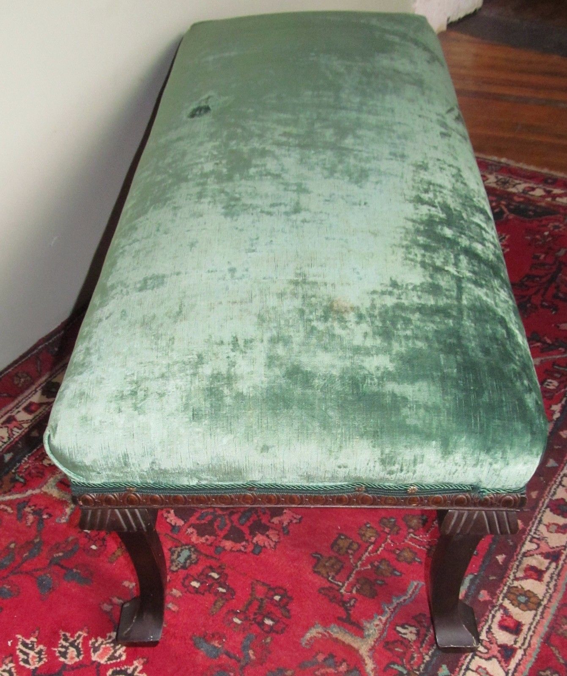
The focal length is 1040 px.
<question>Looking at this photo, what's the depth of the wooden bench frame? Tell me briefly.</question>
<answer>1.239 m, roughly.</answer>
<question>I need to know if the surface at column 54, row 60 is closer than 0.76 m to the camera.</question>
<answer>no</answer>
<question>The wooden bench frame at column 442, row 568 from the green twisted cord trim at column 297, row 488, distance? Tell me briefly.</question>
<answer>Best guess: 0.238 m.</answer>
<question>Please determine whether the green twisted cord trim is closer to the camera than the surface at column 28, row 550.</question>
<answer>yes</answer>
